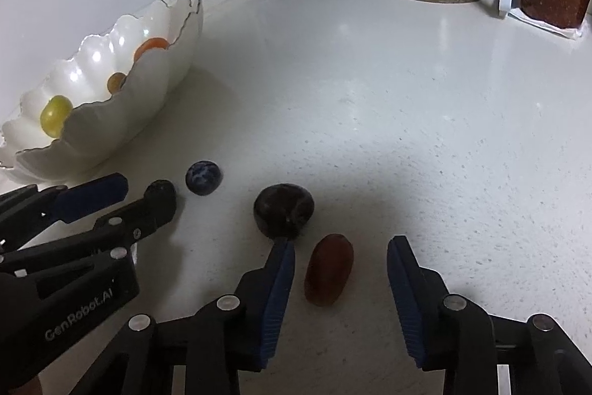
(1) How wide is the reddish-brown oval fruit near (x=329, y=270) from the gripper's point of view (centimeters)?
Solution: 1.7
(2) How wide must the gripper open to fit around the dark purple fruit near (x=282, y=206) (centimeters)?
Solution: 2.6
